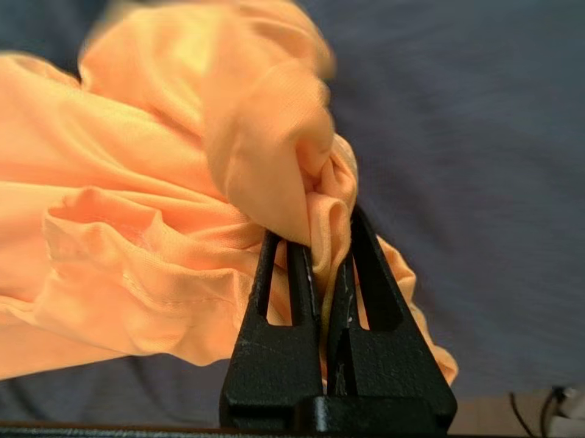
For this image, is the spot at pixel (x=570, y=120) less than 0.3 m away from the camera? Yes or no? Yes
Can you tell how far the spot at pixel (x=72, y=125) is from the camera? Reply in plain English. The range from the camera to the spot at pixel (x=72, y=125) is 0.158 m.
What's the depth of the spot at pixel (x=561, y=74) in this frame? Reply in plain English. The image puts the spot at pixel (x=561, y=74) at a depth of 0.178 m.
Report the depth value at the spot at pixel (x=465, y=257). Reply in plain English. The estimated depth of the spot at pixel (x=465, y=257) from the camera is 0.195 m.
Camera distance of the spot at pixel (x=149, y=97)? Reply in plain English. Measured from the camera, the spot at pixel (x=149, y=97) is 0.152 m away.
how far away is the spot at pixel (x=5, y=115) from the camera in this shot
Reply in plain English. The camera sees the spot at pixel (x=5, y=115) at a depth of 0.163 m.
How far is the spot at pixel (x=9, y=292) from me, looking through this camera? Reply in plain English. Measured from the camera, the spot at pixel (x=9, y=292) is 0.182 m away.
